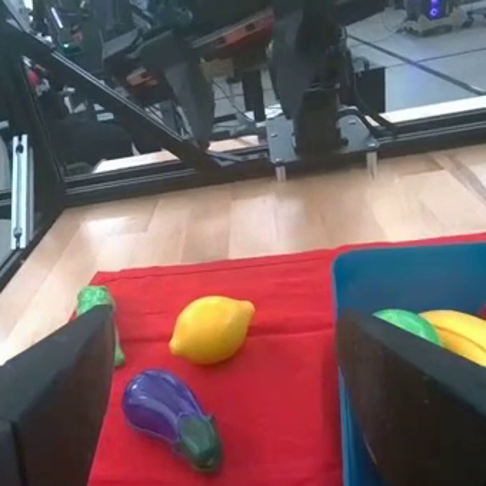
Q: How long is a straight line from the fingertips to the banana at (472, 336)?
(1) 30.7cm (2) 19.2cm
A: (2)
